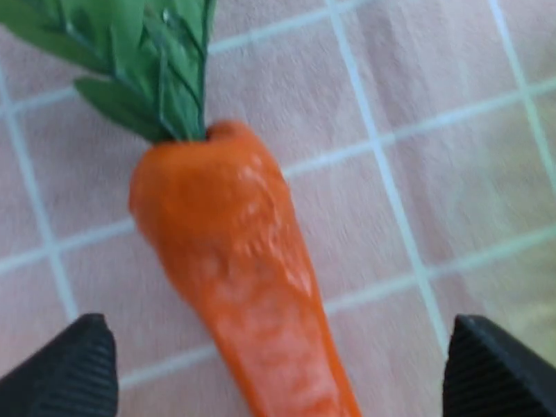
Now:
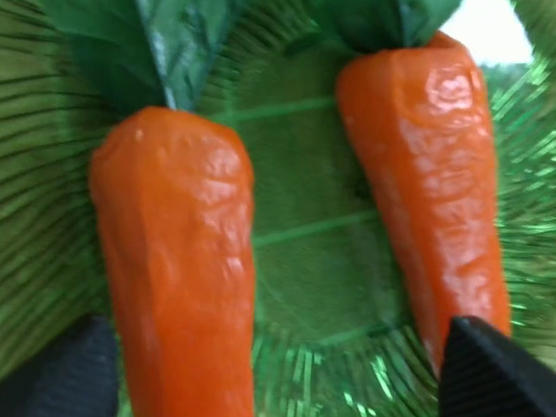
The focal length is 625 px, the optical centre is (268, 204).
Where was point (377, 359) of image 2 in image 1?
out of view
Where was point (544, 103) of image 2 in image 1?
out of view
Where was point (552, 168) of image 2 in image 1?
out of view
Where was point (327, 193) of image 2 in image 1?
out of view
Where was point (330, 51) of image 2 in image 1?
out of view
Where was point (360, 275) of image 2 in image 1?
out of view
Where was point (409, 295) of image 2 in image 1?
out of view
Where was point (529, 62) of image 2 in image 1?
out of view
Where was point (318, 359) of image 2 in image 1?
out of view
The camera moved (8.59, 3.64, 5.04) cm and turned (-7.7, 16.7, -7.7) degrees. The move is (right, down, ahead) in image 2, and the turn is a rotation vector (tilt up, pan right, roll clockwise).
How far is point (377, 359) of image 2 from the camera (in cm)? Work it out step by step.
Match in image 1: out of view, so can't triangulate
Depth by eye: about 21.8 cm
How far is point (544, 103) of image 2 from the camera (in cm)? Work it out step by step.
Match in image 1: out of view, so can't triangulate
Depth by eye: about 23.1 cm
